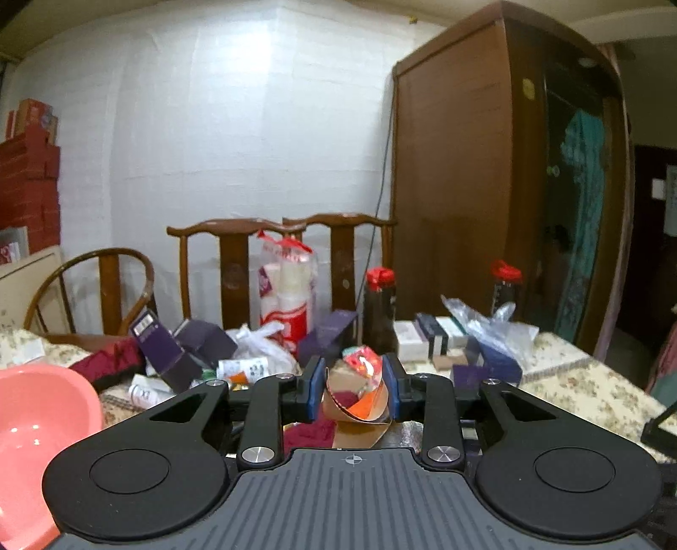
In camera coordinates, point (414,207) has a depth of 138.0cm.
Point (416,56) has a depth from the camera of 116.4cm.
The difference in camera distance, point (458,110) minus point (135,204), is -22.0cm.
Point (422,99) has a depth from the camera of 119.3cm.
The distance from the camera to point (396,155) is 150.1cm.
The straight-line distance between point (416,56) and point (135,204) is 148.2cm.
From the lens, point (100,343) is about 56.5cm away.
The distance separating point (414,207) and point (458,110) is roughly 50.1cm.
